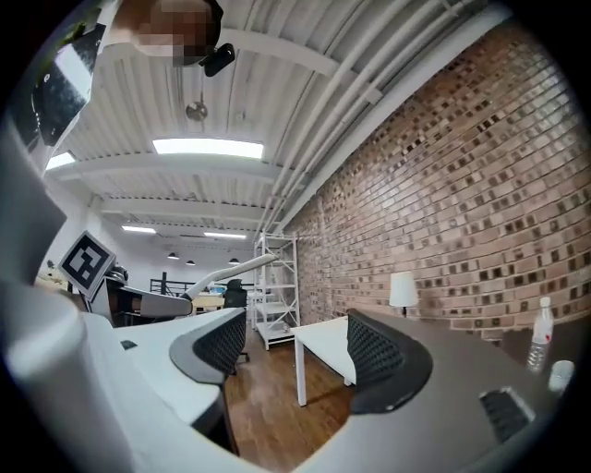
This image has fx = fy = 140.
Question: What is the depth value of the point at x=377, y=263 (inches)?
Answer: It's about 40.3 in away.

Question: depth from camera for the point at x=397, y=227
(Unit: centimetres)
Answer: Roughly 88.5 cm.

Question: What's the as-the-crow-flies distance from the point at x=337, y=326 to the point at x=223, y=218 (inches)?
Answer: My estimate is 136.4 in.

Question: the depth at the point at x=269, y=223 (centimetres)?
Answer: About 367.5 cm from the camera.

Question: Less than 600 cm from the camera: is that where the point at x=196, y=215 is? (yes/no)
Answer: Yes.

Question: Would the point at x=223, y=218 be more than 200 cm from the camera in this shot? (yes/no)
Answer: Yes.

